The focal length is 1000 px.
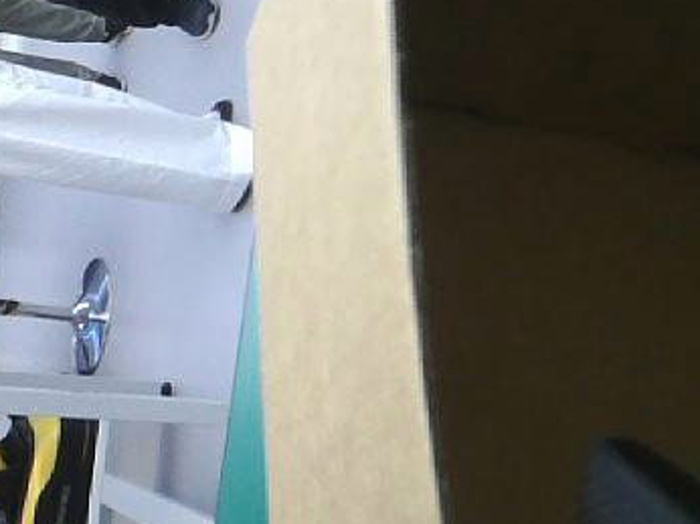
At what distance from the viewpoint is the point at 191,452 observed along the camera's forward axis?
2427 mm

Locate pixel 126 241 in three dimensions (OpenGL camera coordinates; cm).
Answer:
(-69.9, 6.4, -308.1)

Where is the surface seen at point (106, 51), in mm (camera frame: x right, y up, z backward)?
(-890, 771, -3594)

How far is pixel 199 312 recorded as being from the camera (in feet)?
8.156

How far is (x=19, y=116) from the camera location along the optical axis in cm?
194.0

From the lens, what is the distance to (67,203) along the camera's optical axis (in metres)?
3.682

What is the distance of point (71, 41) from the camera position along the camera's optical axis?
3.447m

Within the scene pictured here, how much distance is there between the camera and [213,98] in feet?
8.719

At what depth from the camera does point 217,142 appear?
2.179 meters

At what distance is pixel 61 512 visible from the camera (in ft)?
9.400

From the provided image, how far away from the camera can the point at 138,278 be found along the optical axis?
293.6cm

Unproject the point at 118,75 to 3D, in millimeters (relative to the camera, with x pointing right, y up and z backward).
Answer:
(-799, 645, -3401)
